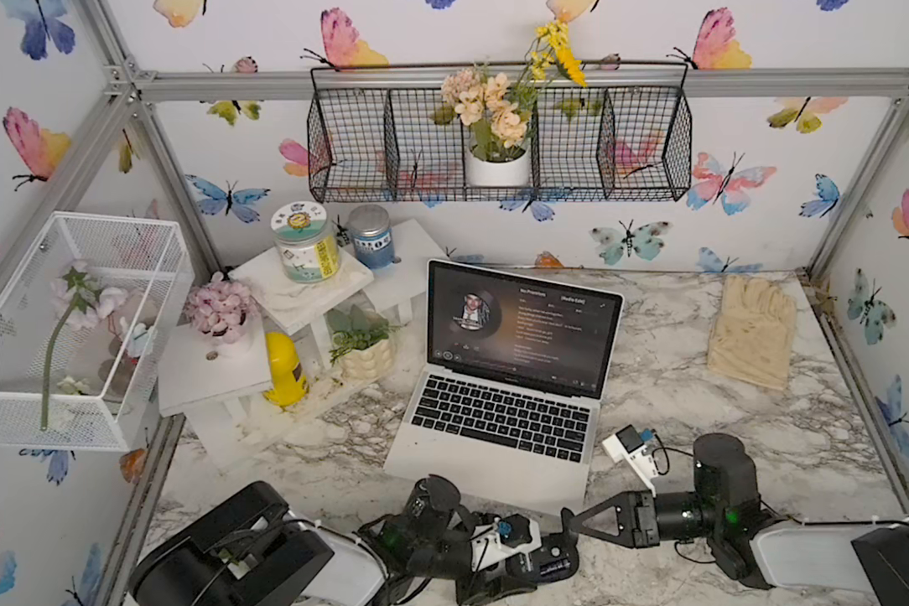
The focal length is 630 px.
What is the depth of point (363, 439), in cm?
100.3
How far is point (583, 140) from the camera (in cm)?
101.0
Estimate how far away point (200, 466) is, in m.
0.973
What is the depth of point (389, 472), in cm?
96.4
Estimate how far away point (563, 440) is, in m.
0.994
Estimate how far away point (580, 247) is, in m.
1.243
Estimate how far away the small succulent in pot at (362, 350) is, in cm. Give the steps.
Edges: (329, 350), (394, 350)
Physical size ≈ 10.8 cm
Size in pixels = 394 - 329 = 65 px
Distance from the camera = focal length * physical size / size in pixels = 630 * 10.8 / 65 = 104.7 cm
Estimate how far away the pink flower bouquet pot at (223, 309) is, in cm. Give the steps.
Edges: (200, 332), (246, 286)
Physical size ≈ 8.2 cm
Size in pixels = sqrt((246 - 200)^2 + (332 - 286)^2) = 65 px
Distance from the camera = focal length * physical size / size in pixels = 630 * 8.2 / 65 = 79.5 cm
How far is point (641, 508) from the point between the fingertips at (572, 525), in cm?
9.5
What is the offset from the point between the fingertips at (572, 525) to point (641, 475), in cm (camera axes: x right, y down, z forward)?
8.3, -6.6, -1.3
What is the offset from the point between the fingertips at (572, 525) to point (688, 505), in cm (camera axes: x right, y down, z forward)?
13.4, -3.6, -3.4
